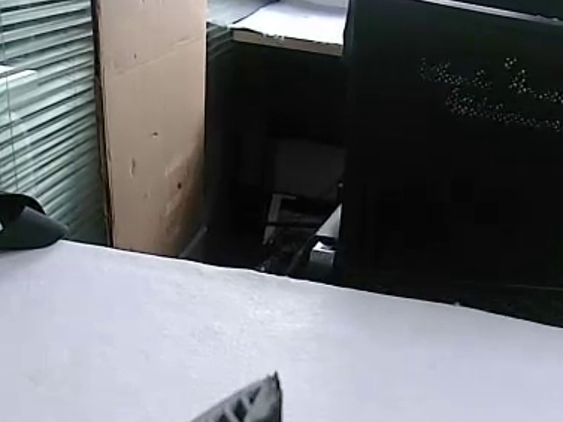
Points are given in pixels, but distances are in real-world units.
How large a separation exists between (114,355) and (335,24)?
1.511 meters

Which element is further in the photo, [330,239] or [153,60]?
[153,60]

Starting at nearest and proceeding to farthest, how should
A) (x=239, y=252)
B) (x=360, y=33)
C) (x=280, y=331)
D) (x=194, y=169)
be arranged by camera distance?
(x=280, y=331) → (x=360, y=33) → (x=194, y=169) → (x=239, y=252)

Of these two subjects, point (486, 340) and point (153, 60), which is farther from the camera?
point (153, 60)

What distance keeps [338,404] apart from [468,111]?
304 mm

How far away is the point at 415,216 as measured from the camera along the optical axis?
2.196 ft

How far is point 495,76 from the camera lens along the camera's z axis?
558 millimetres

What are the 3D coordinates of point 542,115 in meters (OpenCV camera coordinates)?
(0.224, -0.082, 0.568)

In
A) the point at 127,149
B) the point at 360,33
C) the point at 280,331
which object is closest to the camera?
the point at 280,331

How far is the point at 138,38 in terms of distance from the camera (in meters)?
1.135

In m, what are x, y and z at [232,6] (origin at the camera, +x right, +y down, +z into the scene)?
(-0.117, -0.493, 1.674)

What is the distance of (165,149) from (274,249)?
2.355ft

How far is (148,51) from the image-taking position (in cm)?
117.8

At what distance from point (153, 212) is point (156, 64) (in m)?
0.265

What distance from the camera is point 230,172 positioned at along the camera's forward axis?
177.6cm

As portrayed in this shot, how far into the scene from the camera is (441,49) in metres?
0.558

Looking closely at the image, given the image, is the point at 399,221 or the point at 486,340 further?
the point at 399,221

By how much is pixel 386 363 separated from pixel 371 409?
4.9cm

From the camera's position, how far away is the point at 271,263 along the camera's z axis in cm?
186.9

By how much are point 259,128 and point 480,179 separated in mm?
1370

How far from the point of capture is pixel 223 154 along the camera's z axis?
1696mm

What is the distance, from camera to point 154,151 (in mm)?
1247

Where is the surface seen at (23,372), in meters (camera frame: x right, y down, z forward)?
(-0.156, 0.098, 0.416)
